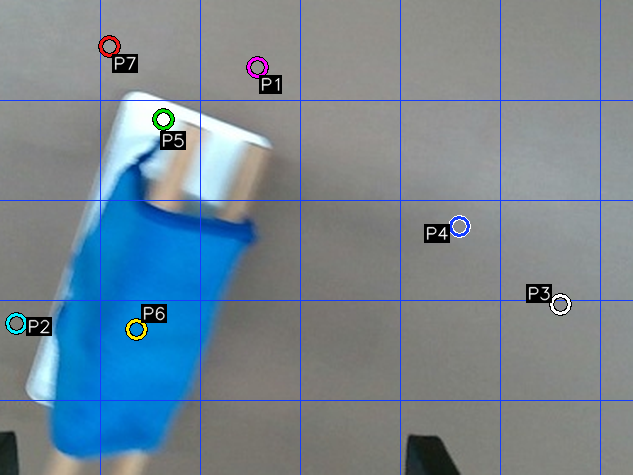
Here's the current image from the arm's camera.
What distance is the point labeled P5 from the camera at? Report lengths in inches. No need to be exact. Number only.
18
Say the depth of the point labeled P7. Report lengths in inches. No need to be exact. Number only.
17
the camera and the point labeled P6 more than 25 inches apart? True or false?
False.
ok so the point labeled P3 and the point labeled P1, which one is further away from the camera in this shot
point labeled P3
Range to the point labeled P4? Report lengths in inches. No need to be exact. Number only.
21
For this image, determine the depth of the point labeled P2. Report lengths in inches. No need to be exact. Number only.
18
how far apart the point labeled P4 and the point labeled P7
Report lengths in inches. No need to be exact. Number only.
12
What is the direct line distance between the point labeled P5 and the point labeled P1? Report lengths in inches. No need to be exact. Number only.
3
